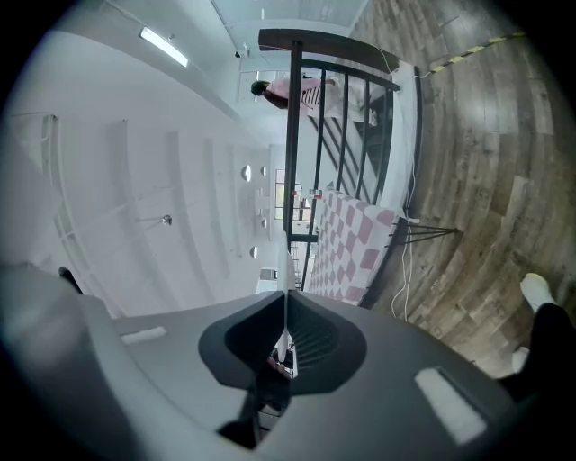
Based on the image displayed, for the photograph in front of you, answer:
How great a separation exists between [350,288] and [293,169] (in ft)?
2.874

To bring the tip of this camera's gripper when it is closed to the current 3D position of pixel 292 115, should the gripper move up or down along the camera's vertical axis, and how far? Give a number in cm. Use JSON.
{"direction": "up", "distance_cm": 87.2}

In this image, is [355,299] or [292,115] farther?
[292,115]

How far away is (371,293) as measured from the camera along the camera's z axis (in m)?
1.394

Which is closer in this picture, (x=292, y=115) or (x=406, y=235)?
(x=292, y=115)

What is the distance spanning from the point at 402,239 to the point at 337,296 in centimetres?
91.2

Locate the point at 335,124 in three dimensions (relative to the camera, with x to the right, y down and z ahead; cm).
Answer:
(82.1, -184.9, 203.7)

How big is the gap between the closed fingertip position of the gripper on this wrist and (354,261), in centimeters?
50.6

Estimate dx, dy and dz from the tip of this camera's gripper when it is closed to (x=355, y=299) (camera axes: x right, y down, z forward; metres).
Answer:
(0.304, 0.270, 0.436)

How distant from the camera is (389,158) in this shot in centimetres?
104.4

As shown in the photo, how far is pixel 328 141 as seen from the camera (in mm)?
2181

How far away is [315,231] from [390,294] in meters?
1.018

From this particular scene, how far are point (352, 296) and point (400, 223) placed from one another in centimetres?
97.5

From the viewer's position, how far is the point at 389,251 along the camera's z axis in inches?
46.59

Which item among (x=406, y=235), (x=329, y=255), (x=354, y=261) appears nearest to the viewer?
(x=354, y=261)

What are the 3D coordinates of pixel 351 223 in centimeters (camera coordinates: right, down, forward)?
(27.1, -1.9, 56.6)

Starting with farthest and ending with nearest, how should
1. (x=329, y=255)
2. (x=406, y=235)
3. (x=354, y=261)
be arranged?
(x=406, y=235), (x=329, y=255), (x=354, y=261)

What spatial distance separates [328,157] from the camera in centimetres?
229.5

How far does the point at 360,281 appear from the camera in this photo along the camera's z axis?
500 mm

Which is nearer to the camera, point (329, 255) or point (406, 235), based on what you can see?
point (329, 255)

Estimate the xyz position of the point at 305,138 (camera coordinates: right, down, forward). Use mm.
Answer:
(297, -1648, 2236)

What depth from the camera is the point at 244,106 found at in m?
2.724

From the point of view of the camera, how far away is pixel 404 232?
101.9cm

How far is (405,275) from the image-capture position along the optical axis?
96.9cm

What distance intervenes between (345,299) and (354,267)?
17.5 cm

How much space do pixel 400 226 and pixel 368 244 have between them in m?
0.985
